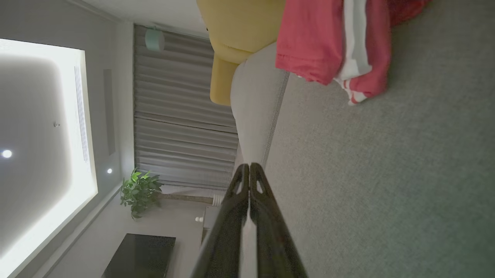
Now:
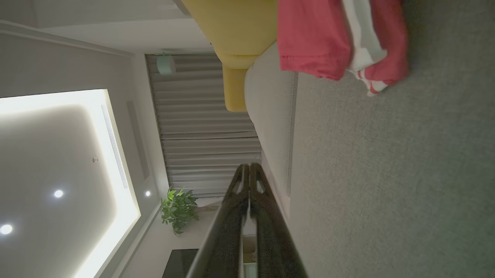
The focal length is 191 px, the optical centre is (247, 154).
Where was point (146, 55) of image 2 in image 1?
[135, 24]
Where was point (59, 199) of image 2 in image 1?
[7, 159]
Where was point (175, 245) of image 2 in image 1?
[131, 229]
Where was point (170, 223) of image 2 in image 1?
[129, 205]
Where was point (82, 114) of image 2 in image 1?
[51, 72]
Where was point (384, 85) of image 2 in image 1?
[364, 97]
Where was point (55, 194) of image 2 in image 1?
[4, 154]
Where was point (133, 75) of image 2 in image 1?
[117, 43]
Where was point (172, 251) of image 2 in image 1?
[126, 234]
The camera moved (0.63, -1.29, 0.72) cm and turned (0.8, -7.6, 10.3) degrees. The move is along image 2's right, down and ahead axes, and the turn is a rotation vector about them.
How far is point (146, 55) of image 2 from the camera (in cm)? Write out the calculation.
Same point in image 1: (135, 24)
Lens distortion: small
Corrected for the turn = (135, 24) rotated by (-0.8, 7.6, -10.3) degrees = (148, 55)
Parallax in x = 148 - 146 = 2 px, too small to triangulate
Depth ≈ 330.1 cm
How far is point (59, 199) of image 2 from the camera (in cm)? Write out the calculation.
Same point in image 1: (7, 159)
Lens distortion: too large to triangulate
Depth ≈ 196.3 cm
